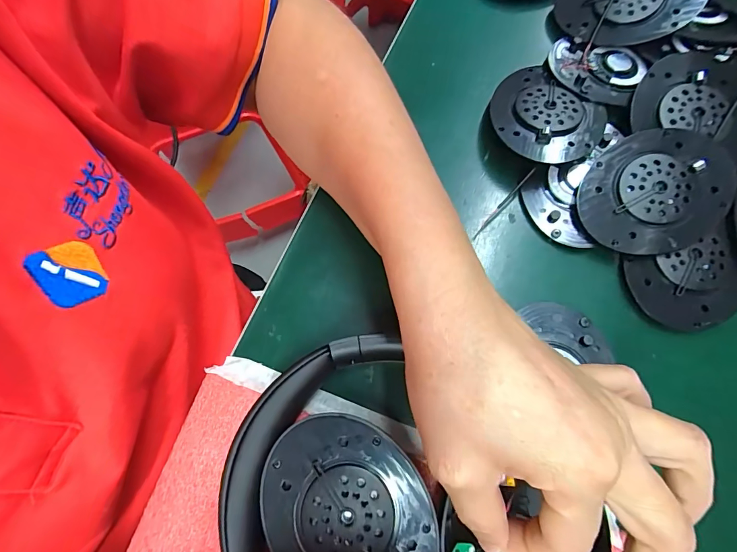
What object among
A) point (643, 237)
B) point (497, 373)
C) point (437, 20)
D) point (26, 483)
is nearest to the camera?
point (497, 373)

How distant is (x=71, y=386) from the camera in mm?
173

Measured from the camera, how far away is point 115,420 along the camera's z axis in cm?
19.4

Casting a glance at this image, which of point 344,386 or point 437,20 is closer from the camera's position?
point 344,386

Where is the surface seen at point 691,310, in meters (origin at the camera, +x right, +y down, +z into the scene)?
(0.181, 0.019, 0.223)

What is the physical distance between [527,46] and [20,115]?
0.29 meters

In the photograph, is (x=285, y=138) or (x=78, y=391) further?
(x=285, y=138)

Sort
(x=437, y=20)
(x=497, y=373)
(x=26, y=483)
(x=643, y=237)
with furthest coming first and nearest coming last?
1. (x=437, y=20)
2. (x=643, y=237)
3. (x=26, y=483)
4. (x=497, y=373)

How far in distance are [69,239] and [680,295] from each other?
1.010 ft

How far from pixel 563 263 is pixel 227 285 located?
227mm

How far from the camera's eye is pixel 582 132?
0.24 metres

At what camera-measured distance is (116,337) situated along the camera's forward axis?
0.18m

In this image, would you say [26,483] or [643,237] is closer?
[26,483]

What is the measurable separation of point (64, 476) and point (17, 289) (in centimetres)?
9.6

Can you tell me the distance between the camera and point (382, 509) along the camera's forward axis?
178 millimetres

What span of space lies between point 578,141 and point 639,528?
0.649ft

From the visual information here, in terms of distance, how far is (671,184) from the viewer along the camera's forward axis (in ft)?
0.74

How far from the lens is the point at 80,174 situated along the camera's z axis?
16.4 cm

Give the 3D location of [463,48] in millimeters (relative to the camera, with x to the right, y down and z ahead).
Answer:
(68, -162, 282)

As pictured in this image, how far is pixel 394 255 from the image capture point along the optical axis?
16.3 cm

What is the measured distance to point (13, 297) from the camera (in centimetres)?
14.7

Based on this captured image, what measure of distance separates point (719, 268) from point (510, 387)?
0.18 metres

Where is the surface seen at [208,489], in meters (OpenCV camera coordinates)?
(-0.084, 0.113, 0.209)
